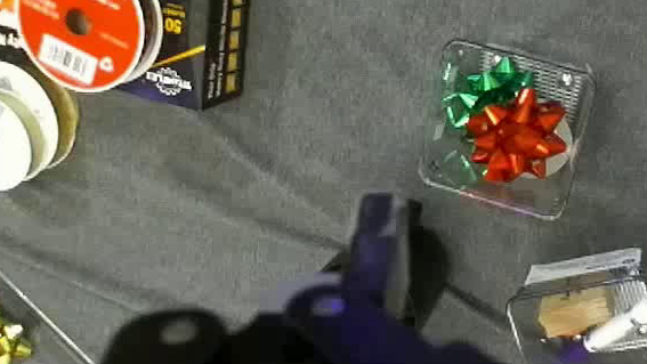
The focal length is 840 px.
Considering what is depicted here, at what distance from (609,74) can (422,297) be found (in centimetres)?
22.9

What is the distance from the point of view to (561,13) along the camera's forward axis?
56.8cm

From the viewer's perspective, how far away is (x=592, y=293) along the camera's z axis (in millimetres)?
558

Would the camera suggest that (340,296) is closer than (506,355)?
Yes

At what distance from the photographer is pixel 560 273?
0.59 metres

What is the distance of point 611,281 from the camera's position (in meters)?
0.56

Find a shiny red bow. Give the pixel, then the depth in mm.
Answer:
(516, 136), 548 mm

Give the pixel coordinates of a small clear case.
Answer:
(496, 200)

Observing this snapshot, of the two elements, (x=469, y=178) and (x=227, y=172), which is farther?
(x=227, y=172)

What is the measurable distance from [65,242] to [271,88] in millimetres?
258

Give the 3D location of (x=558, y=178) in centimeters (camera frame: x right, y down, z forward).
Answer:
(17.4, -0.2, 60.4)

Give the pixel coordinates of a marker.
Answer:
(593, 341)

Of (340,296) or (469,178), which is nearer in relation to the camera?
(340,296)

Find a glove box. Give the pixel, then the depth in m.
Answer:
[227,21], 0.640 m

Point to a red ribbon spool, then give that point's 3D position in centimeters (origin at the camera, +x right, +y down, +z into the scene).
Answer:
(80, 17), at (-16.6, -11.6, 62.1)

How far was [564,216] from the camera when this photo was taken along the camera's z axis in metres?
0.61

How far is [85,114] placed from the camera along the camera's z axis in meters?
0.76

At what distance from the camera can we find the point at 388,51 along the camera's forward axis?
0.63 m

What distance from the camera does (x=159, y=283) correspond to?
0.78 metres

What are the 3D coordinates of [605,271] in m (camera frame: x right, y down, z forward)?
(0.197, 0.064, 0.569)

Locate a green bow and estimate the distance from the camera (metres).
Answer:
[484, 88], 0.582 metres

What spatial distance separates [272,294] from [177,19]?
9.93 inches

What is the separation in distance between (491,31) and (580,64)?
0.227 feet
